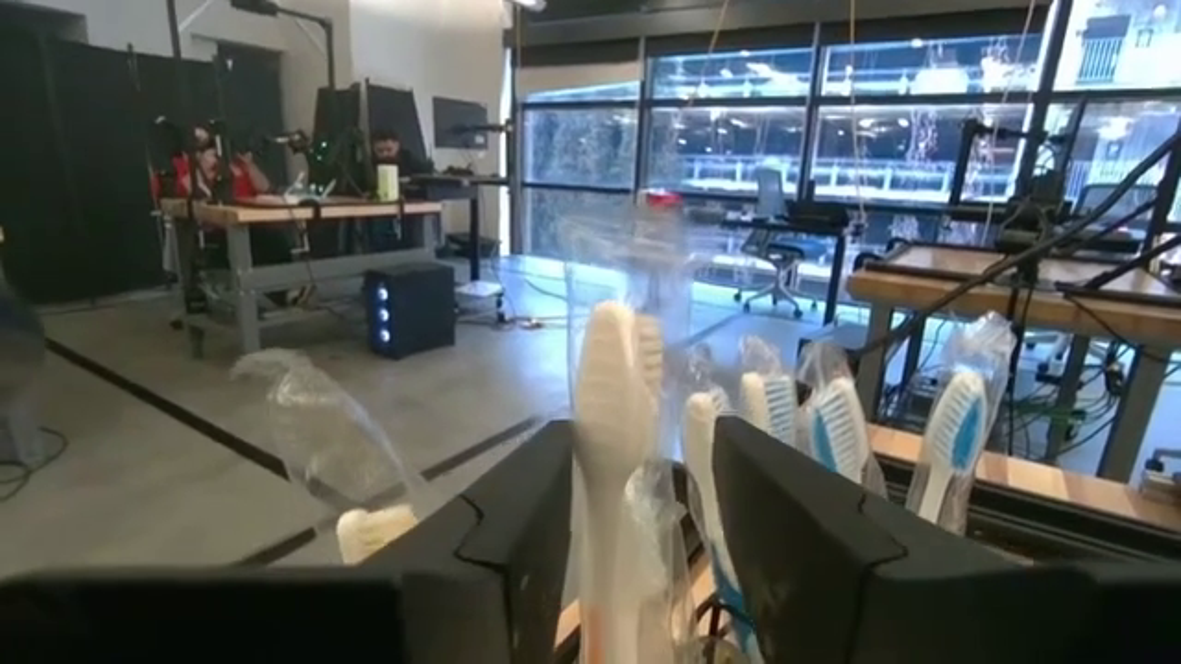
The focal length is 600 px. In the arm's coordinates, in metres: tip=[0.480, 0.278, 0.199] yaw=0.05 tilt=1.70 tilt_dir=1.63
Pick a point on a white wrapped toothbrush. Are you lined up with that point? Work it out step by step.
White wrapped toothbrush: pixel (613, 395)
Where the gripper would land if lowered vertically: (649, 441)
Offset right in the image ≈ -0.007 m
Offset up in the image ≈ 0.002 m
Image right, in the arm's axes = (cos(yaw), sin(yaw)) = (cos(0.05), sin(0.05)) = (0.999, 0.050)
Image up, in the arm's axes = (-sin(yaw), cos(yaw)) = (-0.050, 0.999)
Move = offset right · image right + offset up · image up = -0.007 · (0.999, 0.050) + 0.002 · (-0.050, 0.999) = (-0.007, 0.002) m
Target = tip + move = (0.480, 0.278) + (-0.007, 0.002) = (0.473, 0.280) m
Length of the move = √((-0.007)² + 0.002²) = 0.007 m
Lined up (within 0.02 m)? 0.007 < 0.02, so yes
